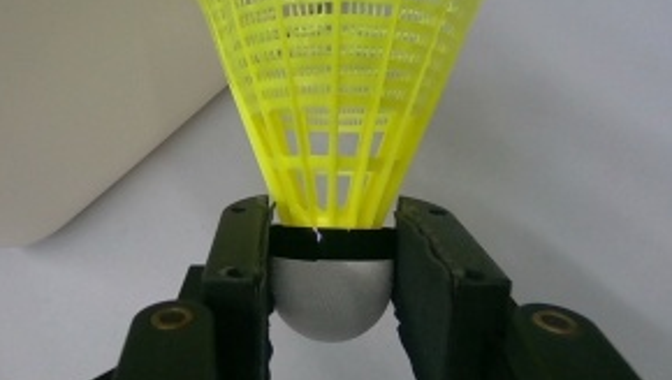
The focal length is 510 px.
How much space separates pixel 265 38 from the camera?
0.275 feet

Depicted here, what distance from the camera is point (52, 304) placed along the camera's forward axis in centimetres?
17.7

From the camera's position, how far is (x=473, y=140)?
6.90 inches

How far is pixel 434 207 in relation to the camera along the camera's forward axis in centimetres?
9.8

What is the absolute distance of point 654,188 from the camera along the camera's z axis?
16.1cm

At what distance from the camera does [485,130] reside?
176 millimetres

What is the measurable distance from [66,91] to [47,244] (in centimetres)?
8.1

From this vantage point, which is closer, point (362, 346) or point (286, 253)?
point (286, 253)

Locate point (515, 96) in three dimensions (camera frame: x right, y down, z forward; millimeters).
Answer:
(60, -32, 179)

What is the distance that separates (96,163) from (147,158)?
30mm

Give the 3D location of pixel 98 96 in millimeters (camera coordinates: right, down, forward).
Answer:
(-71, -28, 144)

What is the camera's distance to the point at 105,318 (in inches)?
6.78

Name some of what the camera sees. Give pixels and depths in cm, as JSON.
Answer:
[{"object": "yellow shuttlecock", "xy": [337, 72], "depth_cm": 8.4}]

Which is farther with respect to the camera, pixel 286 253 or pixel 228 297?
pixel 286 253

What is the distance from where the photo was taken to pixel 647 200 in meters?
0.160

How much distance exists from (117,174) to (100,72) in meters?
0.049

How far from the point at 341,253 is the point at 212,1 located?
5.0cm

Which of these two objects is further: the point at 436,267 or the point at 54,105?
the point at 54,105
